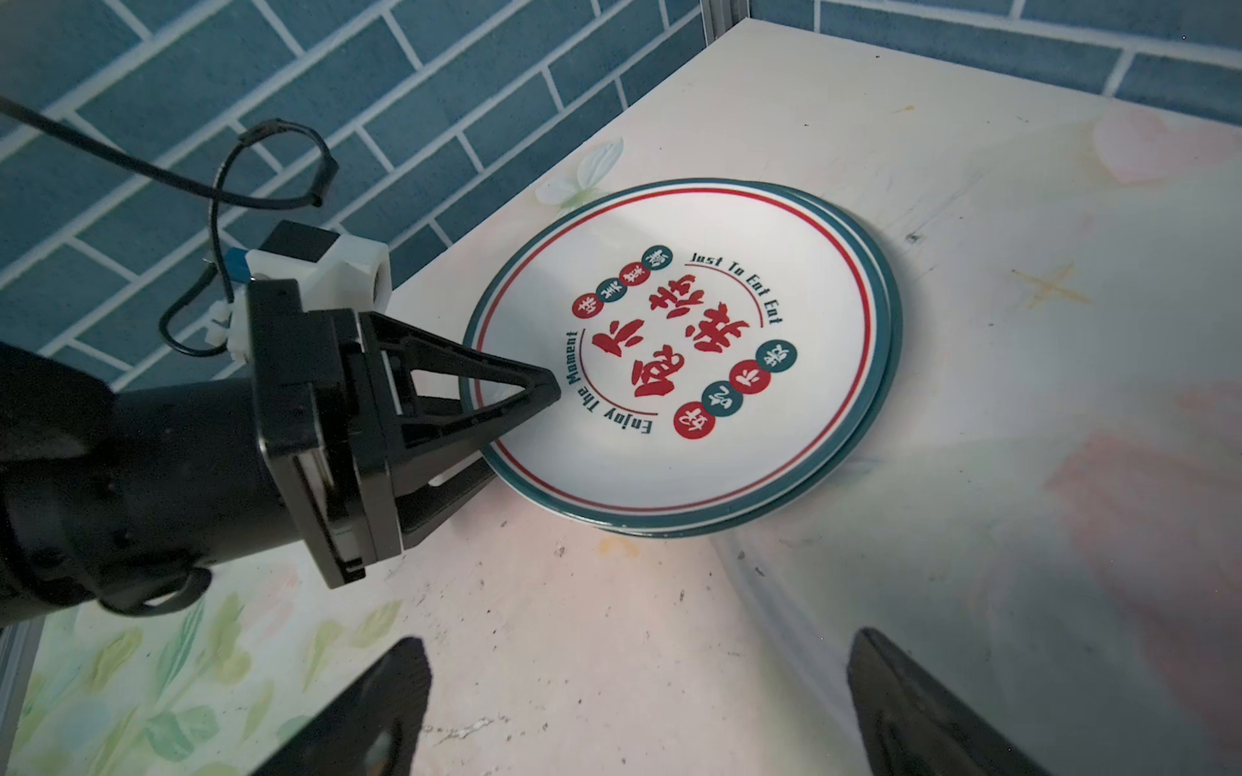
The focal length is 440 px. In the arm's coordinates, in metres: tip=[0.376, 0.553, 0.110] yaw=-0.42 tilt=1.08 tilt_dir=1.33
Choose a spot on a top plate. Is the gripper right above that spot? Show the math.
Top plate: pixel (678, 350)
Where the gripper would land: (701, 683)
Offset right in the picture ≈ 0.004 m
Offset up in the picture ≈ 0.140 m
Picture right, in the arm's axes = (cos(yaw), sin(yaw)) = (cos(-0.42), sin(-0.42)) = (0.913, -0.408)
Picture up, in the arm's axes = (-sin(yaw), cos(yaw)) = (0.408, 0.913)
Move = offset right × picture right + offset up × picture up = 0.004 × (0.913, -0.408) + 0.140 × (0.408, 0.913) = (0.061, 0.126) m
Goal = tip + move = (0.376, 0.553) + (0.061, 0.126) = (0.437, 0.679) m
Length of the move = √(0.061² + 0.126²) = 0.140 m
Lined up (within 0.02 m)? 0.140 ≥ 0.02, so no
